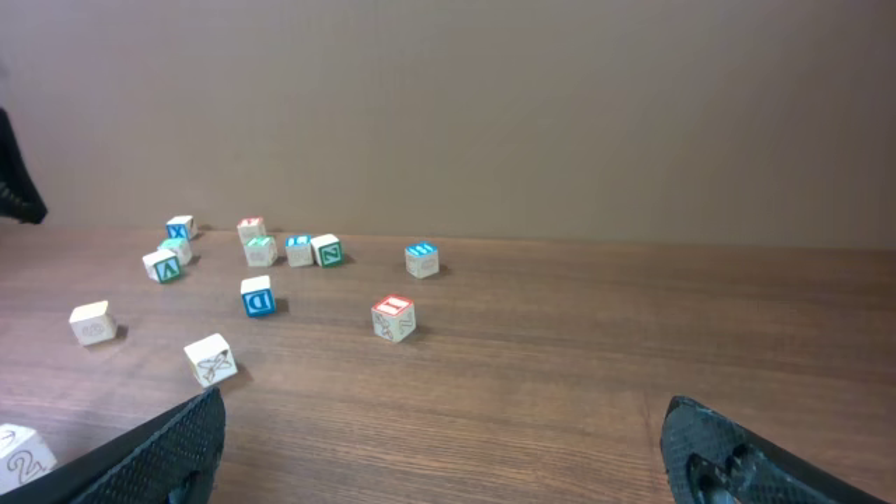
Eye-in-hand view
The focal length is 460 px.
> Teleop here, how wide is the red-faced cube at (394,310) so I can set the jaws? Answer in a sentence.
Measured across, the red-faced cube at (394,310) comes to 3.9 cm.
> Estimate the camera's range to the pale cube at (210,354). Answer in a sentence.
The pale cube at (210,354) sits 37.5 cm from the camera.
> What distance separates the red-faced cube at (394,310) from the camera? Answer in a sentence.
The z-distance from the camera to the red-faced cube at (394,310) is 41.9 cm.
